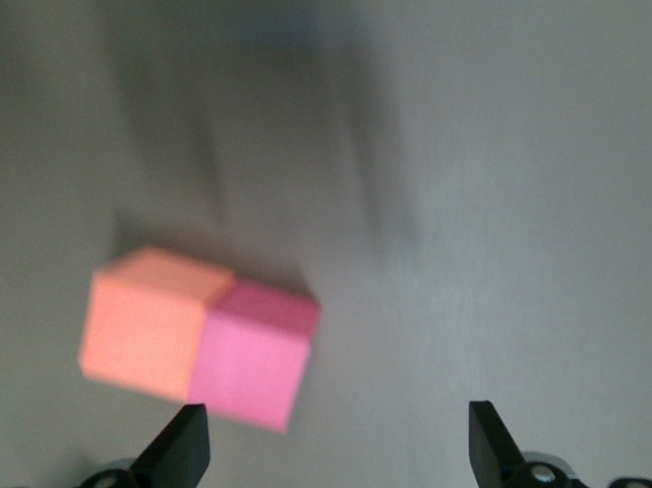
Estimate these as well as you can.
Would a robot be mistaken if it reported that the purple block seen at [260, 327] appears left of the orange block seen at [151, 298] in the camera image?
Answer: yes
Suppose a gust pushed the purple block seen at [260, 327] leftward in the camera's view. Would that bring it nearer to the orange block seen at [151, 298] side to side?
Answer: yes
